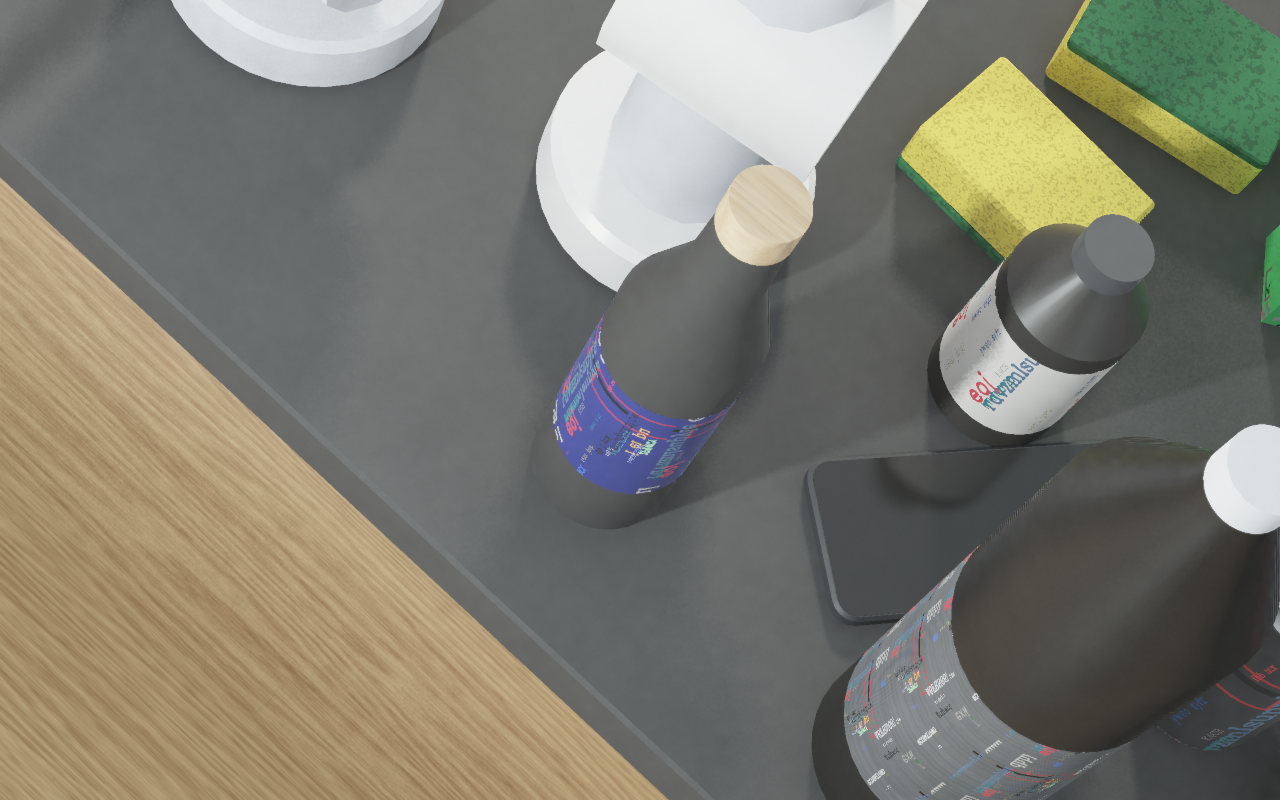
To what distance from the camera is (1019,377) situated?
1.100m

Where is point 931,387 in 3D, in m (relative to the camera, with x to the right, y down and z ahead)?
(0.127, -0.005, 1.157)

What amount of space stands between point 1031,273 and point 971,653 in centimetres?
20.9

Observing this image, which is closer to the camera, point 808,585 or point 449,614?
point 808,585

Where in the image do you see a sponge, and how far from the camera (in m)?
(1014, 164), 1.179 m

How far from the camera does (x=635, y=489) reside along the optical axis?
105.1 centimetres

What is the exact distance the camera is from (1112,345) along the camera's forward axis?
107.6 cm

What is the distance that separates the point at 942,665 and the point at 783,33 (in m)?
0.242

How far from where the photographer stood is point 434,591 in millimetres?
1715

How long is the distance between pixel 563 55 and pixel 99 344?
0.640 metres

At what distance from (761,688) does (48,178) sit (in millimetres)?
358

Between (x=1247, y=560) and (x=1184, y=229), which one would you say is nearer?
(x=1247, y=560)

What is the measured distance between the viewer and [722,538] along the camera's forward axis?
1103 millimetres

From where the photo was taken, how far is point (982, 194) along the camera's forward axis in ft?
3.839

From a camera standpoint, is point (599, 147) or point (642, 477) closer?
point (642, 477)

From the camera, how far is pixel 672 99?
105.3cm

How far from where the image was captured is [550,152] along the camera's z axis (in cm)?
112.1

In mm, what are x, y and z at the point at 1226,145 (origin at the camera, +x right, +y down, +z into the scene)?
(269, -117, 1219)
